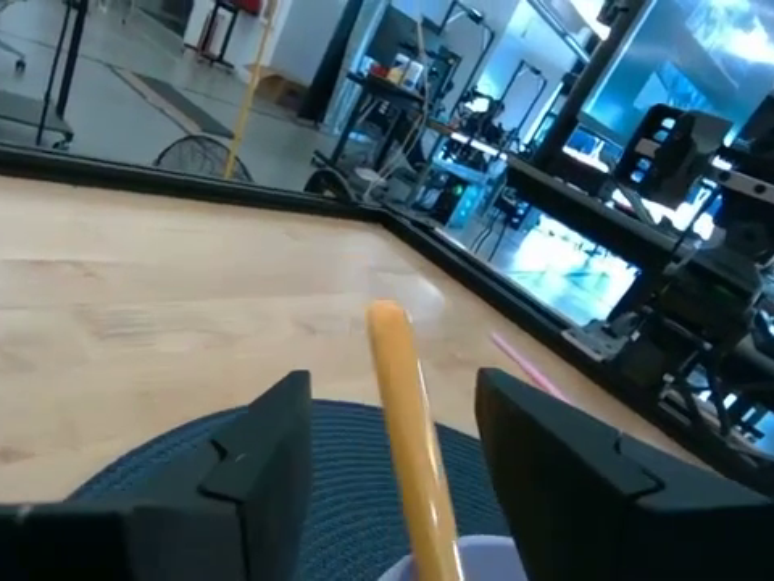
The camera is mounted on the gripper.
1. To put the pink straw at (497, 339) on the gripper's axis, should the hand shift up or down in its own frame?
down
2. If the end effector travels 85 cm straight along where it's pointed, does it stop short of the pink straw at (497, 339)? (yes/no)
No
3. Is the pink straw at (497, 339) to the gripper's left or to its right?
right
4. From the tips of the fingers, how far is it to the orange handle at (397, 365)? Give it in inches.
0.2
